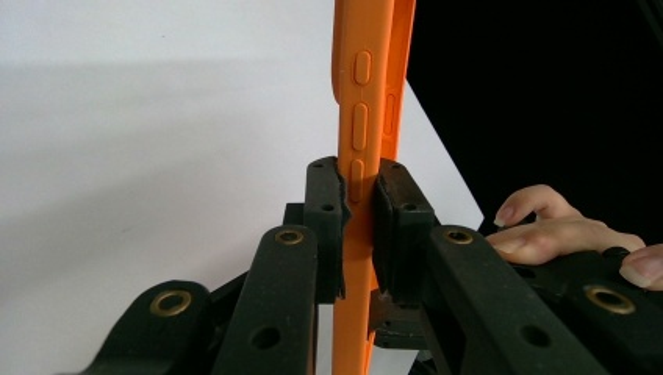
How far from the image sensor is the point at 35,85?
0.163 metres

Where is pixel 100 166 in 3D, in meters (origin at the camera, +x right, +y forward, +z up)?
(-0.117, 0.171, 0.011)

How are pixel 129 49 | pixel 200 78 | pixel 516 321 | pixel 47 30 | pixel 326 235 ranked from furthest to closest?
pixel 200 78 → pixel 129 49 → pixel 47 30 → pixel 326 235 → pixel 516 321

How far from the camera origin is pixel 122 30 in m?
0.207

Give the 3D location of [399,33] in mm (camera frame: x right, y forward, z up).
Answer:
(27, 132, 60)

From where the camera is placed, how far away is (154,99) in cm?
20.6

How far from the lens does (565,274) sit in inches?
5.73

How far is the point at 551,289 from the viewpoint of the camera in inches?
5.59

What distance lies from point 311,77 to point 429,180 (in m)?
0.213

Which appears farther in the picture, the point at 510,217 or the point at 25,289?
the point at 510,217

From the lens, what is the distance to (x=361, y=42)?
0.287ft

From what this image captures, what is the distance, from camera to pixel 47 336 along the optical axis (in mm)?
134

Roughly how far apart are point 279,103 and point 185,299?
0.247 metres

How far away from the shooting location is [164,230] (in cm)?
18.2

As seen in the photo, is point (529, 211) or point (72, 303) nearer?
point (72, 303)

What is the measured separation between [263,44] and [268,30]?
0.074 feet

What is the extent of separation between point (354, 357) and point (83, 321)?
4.57 inches
